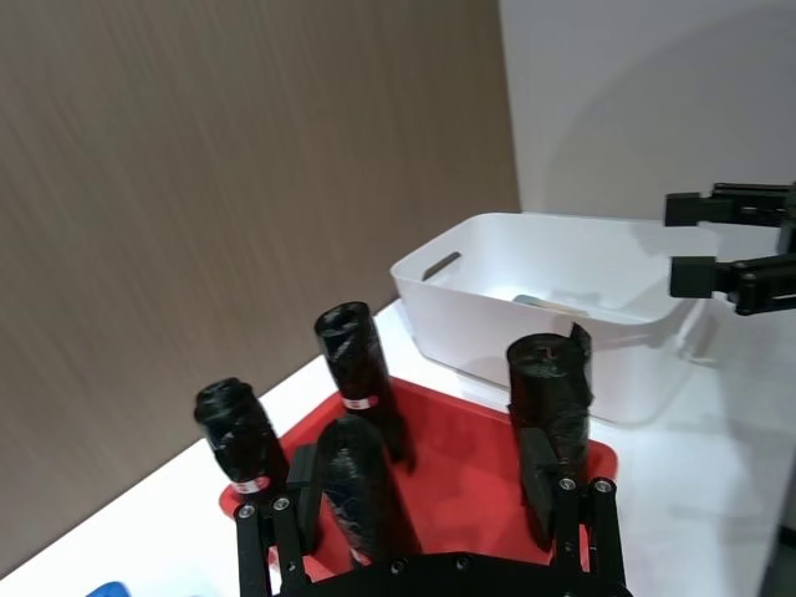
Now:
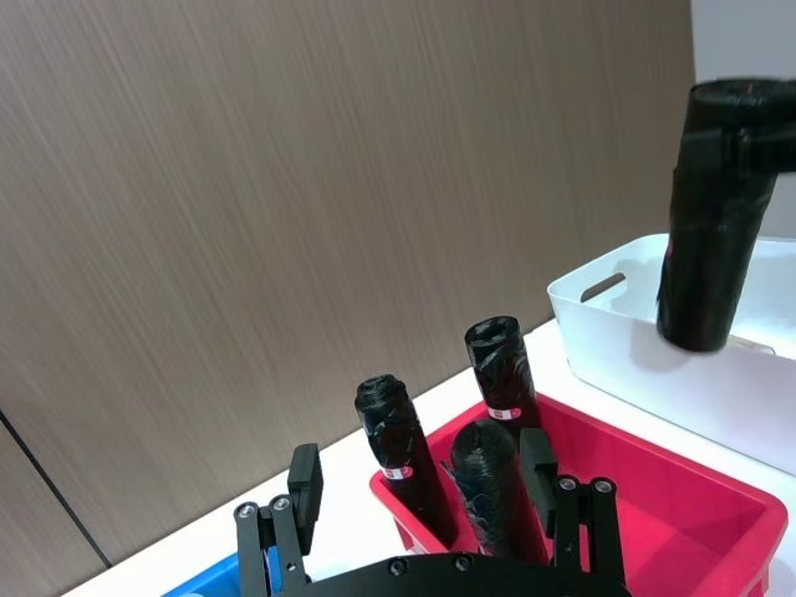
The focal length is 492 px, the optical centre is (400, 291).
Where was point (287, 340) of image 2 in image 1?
[101, 350]
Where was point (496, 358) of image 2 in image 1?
[350, 347]
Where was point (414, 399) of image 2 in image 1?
[261, 401]
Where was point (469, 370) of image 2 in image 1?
[317, 360]
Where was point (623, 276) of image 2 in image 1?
[459, 254]
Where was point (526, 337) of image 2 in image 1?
[376, 321]
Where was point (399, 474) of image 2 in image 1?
[254, 486]
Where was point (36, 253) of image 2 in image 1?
out of view
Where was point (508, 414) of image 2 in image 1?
[365, 403]
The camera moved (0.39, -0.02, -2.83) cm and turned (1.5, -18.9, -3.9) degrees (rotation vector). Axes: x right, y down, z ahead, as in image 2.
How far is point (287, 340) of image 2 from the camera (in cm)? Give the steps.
Match in image 1: (101, 350)
Lens distortion: small
Without the rotation = (101, 350) rotated by (-1.5, 18.9, 3.9) degrees = (288, 342)
Disparity in y = 342 - 340 = 2 px, too small to triangulate
Depth by eye: about 55.6 cm
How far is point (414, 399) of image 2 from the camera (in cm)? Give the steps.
Match in image 1: (261, 401)
Lens distortion: small
Without the rotation = (261, 401) rotated by (-1.5, 18.9, 3.9) degrees = (419, 406)
Disparity in y = 406 - 399 = 7 px, too small to triangulate
Depth by eye: about 64.9 cm
